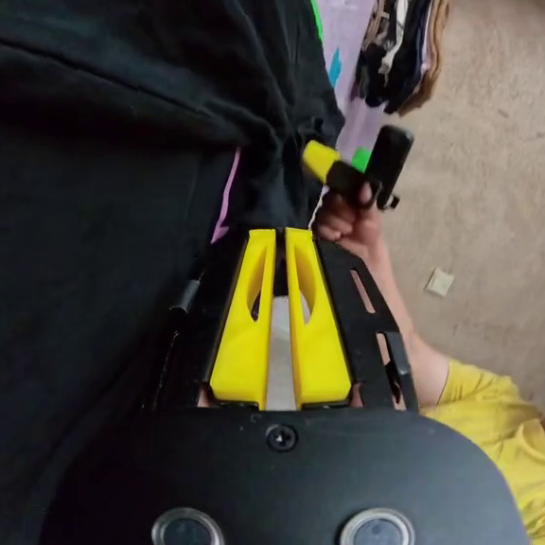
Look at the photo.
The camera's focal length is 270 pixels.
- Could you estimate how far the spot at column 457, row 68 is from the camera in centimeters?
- Estimated at 72.7 centimetres.
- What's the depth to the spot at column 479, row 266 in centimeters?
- 96.3 centimetres.
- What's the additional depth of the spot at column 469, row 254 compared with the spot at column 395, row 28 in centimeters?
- By about 54.2 centimetres.
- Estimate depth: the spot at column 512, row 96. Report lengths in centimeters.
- The spot at column 512, row 96 sits about 67.4 centimetres away.
